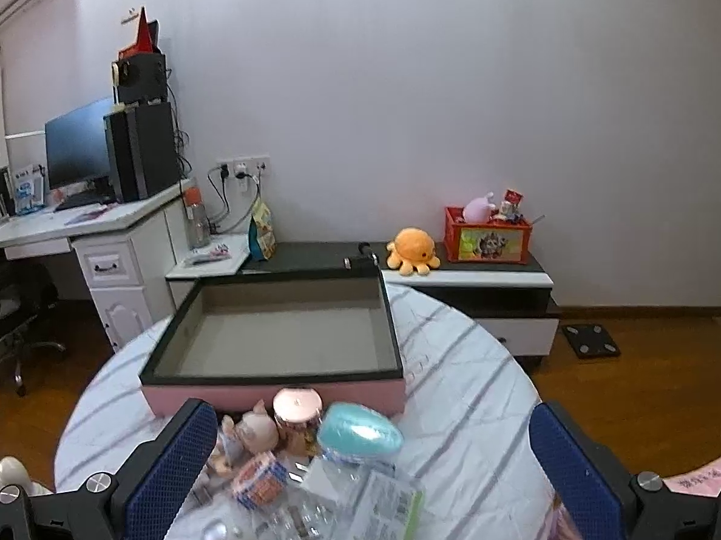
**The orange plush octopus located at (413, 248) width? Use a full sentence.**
For the orange plush octopus located at (413, 248), the width is 17.0 centimeters.

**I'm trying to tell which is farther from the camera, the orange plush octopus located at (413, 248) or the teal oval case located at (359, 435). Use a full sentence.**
When the orange plush octopus located at (413, 248) and the teal oval case located at (359, 435) are compared by camera distance, the farther is the orange plush octopus.

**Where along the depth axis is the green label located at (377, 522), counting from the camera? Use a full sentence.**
The distance between the lens and the green label located at (377, 522) is 23.0 centimeters.

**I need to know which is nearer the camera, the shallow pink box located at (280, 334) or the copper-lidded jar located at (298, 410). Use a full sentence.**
For the shallow pink box located at (280, 334) versus the copper-lidded jar located at (298, 410), closer to the camera is the copper-lidded jar.

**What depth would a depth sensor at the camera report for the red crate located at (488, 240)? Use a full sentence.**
The distance from the camera to the red crate located at (488, 240) is 137.1 centimeters.

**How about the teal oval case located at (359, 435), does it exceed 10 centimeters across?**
no

